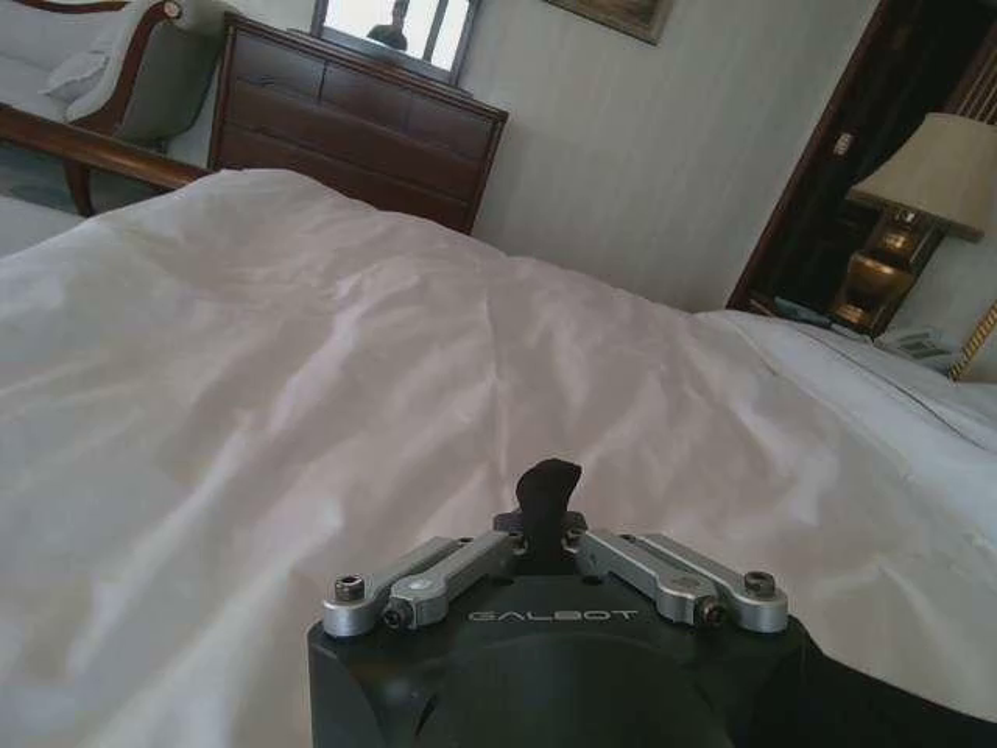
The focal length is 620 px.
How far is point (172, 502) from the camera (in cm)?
36.0
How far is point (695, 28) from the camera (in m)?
2.94
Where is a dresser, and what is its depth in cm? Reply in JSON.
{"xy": [382, 133], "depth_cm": 256.6}
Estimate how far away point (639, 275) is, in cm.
343.7
